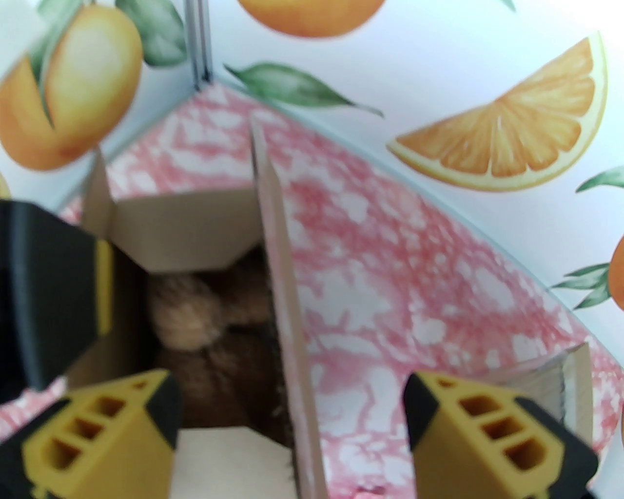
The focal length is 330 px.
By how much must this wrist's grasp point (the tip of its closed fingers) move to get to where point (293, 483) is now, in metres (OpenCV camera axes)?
(-0.001, 0.096, 0.054)

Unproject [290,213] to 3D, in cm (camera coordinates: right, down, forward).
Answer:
(-0.3, -2.7, 41.9)

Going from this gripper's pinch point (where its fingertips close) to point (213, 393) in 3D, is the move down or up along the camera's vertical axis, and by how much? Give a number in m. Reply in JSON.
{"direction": "down", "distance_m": 0.057}

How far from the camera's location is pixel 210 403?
185mm

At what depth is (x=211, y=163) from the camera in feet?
1.47

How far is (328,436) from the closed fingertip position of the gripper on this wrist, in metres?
0.27

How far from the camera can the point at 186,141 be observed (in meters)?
0.46

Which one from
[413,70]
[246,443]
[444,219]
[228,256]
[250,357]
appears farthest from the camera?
[444,219]

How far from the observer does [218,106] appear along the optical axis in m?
0.51

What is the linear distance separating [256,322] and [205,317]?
66mm

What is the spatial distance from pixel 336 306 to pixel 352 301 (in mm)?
20

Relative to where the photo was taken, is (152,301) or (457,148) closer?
(152,301)

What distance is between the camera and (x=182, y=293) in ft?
0.64

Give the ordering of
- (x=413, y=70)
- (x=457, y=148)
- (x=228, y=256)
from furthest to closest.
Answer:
1. (x=457, y=148)
2. (x=413, y=70)
3. (x=228, y=256)

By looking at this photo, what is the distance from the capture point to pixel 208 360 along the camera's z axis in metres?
0.20

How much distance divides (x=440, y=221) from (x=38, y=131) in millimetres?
618

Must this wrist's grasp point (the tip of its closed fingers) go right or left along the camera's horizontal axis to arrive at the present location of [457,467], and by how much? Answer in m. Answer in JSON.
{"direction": "right", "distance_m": 0.036}

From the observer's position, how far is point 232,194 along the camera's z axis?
0.757ft

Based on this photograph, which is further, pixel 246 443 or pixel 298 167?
pixel 298 167

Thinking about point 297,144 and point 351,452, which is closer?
point 351,452

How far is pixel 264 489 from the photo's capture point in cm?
14.1

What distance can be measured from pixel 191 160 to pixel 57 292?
1.311 ft

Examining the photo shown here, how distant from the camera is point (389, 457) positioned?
11.21 inches

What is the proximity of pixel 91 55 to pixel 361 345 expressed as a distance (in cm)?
54.7

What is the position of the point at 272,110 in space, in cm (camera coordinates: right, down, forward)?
(-3.3, -20.4, 50.8)

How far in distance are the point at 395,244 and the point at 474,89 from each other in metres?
0.23

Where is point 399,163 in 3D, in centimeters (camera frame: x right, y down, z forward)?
(16.4, -10.9, 47.4)
